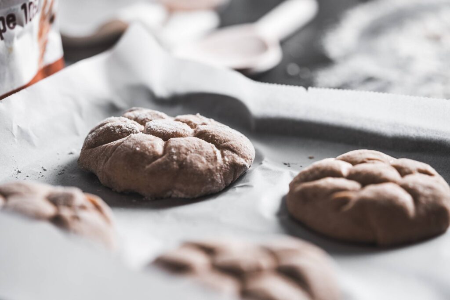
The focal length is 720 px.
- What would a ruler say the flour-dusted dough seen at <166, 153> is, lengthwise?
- Around 4.0 inches.
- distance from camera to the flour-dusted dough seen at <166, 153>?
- Around 16.4 inches.
